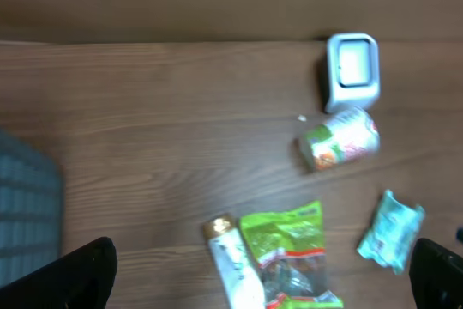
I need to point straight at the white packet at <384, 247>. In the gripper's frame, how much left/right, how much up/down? 0.211 meters right / 0.272 meters down
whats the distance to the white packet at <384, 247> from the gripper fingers approx 0.445 meters
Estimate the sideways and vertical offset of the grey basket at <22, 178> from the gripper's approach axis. 0.281 meters left / 0.097 meters down
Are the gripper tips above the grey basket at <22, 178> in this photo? no
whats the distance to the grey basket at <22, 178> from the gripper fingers approx 0.364 meters
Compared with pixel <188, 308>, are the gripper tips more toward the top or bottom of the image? top
